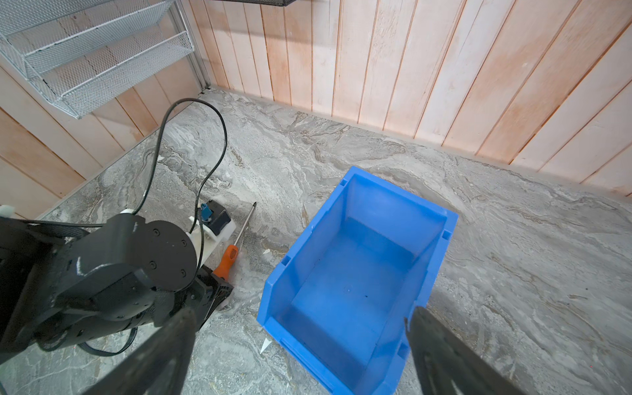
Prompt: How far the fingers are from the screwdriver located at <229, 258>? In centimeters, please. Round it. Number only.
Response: 31

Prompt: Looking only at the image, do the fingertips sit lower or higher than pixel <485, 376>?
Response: higher

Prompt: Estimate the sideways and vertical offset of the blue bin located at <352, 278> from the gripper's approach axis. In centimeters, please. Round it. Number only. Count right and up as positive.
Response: 8, -18

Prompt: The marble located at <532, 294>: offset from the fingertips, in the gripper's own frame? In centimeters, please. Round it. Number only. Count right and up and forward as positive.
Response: 34, -18, 16

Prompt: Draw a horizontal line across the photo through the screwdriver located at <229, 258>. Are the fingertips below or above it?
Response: below

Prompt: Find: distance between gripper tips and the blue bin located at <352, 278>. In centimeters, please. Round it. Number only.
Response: 28

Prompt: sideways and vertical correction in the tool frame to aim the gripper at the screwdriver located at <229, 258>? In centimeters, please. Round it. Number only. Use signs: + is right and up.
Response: -12, -17

